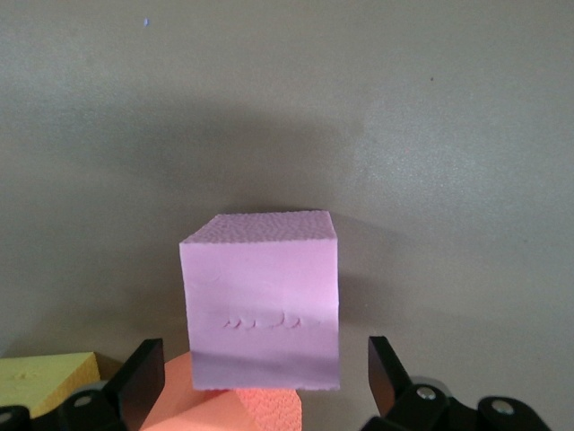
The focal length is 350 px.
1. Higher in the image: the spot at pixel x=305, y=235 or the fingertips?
The spot at pixel x=305, y=235 is higher in the image.
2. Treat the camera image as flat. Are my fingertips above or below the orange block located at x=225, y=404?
The fingertips appear above the orange block located at x=225, y=404 in the camera image.
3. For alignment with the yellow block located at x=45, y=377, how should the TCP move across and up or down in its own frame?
Shift 4.8 inches to the left and 1.2 inches down.
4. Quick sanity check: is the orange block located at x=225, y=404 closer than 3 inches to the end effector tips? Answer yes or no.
Yes
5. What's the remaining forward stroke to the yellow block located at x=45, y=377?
Roughly 0.9 inches.
